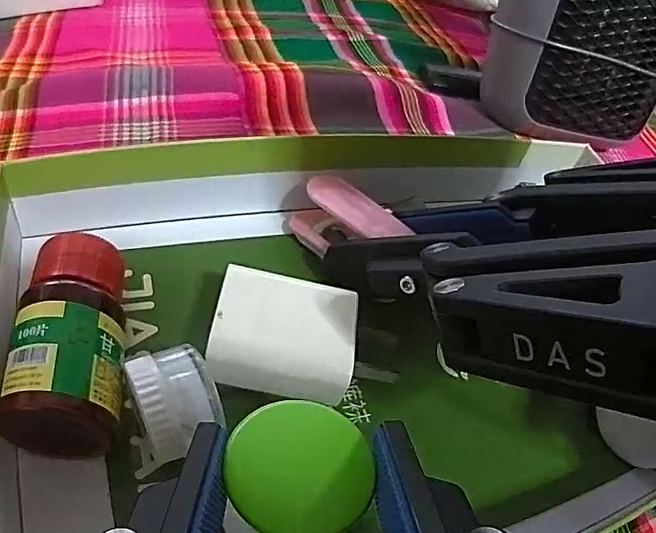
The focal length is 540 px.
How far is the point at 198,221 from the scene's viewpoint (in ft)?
0.62

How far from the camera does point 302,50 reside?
0.985 feet

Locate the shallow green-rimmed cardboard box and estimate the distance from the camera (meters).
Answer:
(263,158), 0.179 meters

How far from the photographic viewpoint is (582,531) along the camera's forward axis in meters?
0.14

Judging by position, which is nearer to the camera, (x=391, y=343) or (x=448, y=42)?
(x=391, y=343)

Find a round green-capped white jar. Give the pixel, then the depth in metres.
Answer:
(298,484), 0.105 metres

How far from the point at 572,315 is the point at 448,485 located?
0.04m

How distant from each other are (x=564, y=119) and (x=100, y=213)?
0.23 metres

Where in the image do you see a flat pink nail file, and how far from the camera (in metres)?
(355,211), 0.173 metres

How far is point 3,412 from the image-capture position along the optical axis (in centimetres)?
10.5

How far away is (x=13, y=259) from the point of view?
0.495 ft

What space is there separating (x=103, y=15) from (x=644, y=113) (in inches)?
13.01

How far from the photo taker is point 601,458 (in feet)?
0.52

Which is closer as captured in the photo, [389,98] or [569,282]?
[569,282]

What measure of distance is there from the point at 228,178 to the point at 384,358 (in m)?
0.08

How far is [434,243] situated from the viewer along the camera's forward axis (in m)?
0.15

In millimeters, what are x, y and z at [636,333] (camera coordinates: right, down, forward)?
(50, 10, 77)

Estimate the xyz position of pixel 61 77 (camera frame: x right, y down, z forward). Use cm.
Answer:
(-12.9, -9.5, 23.2)

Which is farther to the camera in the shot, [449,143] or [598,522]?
[449,143]

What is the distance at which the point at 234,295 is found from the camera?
146 mm
